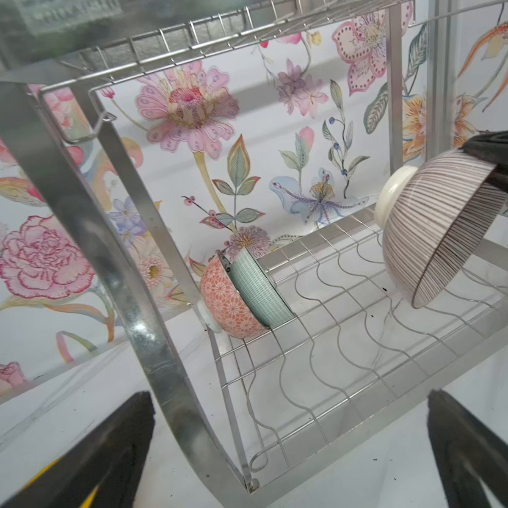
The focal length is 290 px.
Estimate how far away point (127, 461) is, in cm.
8.2
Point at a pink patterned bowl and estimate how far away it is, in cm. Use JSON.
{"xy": [225, 304], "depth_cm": 32.4}
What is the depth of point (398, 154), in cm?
46.9
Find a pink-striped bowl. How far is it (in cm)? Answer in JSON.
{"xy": [437, 205], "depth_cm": 15.4}
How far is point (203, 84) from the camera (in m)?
0.445
